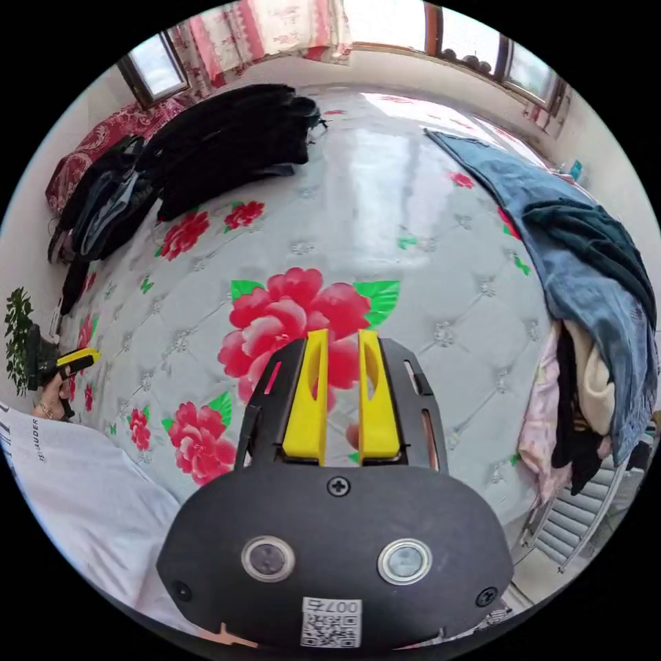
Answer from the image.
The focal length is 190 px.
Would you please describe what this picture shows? A fisheye view shows a black gripper with yellow fingers over a pale, flower-patterned bed surface, with dark clothes piled on the left, jeans and other garments on the right, and windows in the background.
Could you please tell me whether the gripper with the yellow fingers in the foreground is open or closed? The gripper is open, with a gap between its yellow fingers.
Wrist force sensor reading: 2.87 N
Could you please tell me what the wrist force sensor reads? 2.87 N
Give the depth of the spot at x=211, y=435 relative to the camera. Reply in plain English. Looks like 25.0 cm.
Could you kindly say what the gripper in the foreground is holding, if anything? Nothing; it's empty.
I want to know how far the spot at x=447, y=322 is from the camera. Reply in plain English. The spot at x=447, y=322 sits about 26.4 cm away.
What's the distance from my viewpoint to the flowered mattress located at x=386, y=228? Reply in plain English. About 31.3 cm from the camera.
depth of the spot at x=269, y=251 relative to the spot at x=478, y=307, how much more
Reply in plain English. About 5.3 cm.
